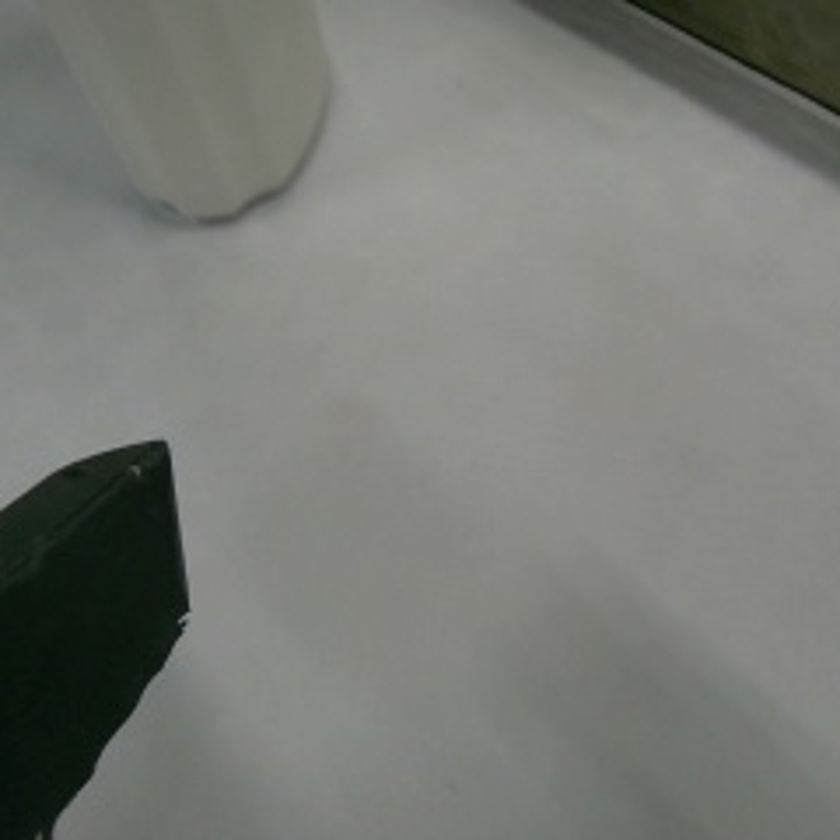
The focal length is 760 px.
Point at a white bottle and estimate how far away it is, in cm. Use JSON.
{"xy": [201, 71], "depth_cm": 16.8}
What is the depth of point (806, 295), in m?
0.18
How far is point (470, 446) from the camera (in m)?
0.17
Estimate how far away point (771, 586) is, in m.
0.15
